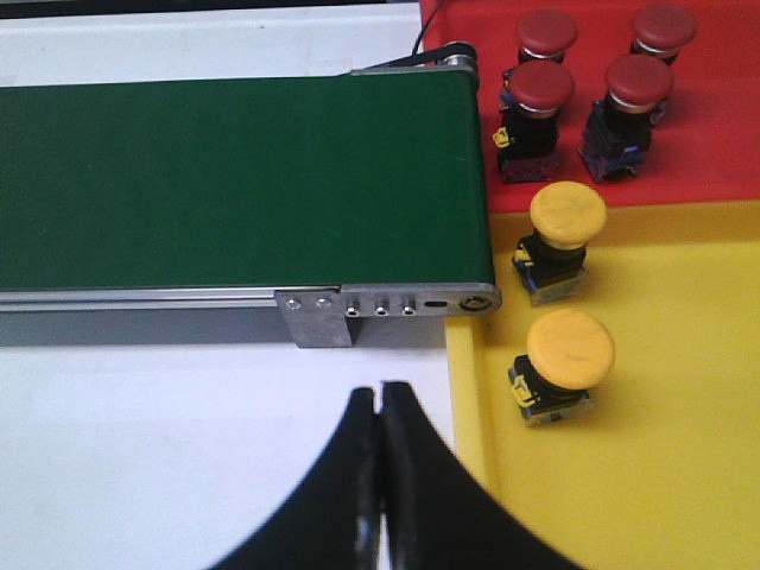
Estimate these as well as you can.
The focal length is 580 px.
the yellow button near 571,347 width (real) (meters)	0.037
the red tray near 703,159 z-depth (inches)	15.8
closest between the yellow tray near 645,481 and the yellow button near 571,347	yellow button
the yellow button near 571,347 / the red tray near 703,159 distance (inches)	8.8
